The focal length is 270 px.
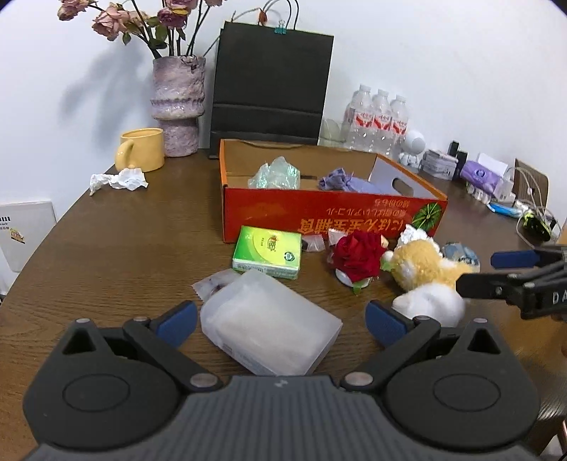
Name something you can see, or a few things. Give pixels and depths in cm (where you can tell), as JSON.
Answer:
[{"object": "translucent plastic container", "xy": [271, 326], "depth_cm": 16.6}, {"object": "red cardboard box", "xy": [333, 216], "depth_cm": 31.0}, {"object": "purple pouch", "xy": [349, 185]}, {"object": "green tissue pack", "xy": [268, 252], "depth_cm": 26.1}, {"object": "yellow mug", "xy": [142, 149], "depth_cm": 43.9}, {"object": "black paper bag", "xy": [269, 82], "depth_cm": 50.7}]

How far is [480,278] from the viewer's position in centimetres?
14.8

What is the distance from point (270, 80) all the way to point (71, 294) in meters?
0.536

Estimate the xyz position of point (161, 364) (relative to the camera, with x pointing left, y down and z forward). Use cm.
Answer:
(3.4, 3.6, 6.3)

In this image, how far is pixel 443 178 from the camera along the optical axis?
76.3 cm

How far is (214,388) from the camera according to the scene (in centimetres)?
5.7

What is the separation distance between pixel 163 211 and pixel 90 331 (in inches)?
12.04

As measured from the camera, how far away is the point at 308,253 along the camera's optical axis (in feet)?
0.991

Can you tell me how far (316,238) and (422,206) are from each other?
160mm

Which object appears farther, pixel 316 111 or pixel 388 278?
pixel 316 111

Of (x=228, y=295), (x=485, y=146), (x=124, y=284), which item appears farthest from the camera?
(x=485, y=146)

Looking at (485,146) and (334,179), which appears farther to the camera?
(485,146)

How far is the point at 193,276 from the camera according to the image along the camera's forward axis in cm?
25.0

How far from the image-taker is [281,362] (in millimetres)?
148

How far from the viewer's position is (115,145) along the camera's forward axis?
0.597 meters

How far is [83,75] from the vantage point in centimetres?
46.2

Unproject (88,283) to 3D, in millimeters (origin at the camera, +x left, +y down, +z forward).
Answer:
(197, 46, 214)

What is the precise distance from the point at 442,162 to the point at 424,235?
587mm
